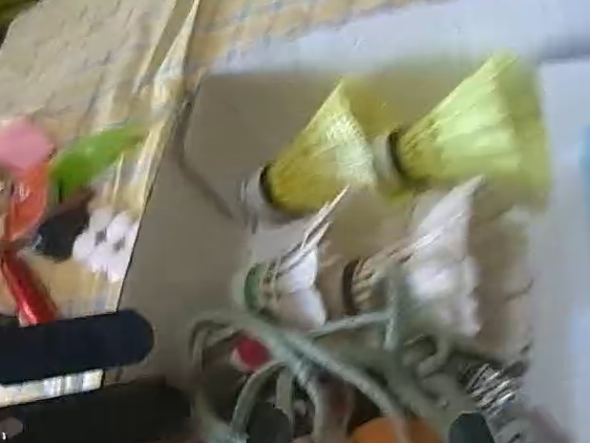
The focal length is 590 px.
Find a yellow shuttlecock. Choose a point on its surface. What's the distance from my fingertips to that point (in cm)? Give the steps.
Where the fingertips would meet: at (372, 434), depth ≈ 12.9 cm
Yellow shuttlecock: at (329, 157), depth ≈ 25.1 cm
Ahead = object depth - fingertip depth = 25.1 - 12.9 = 12.2 cm
Right of the fingertips ≈ -1.7 cm
Down from the fingertips ≈ -8.6 cm
Straight-line distance = sqrt(ahead^2 + right^2 + down^2) = sqrt(12.2^2 + (-1.7)^2 + (-8.6)^2) = 15.0 cm
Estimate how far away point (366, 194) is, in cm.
21.9
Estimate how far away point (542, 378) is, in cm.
19.2
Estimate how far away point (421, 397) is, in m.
0.191
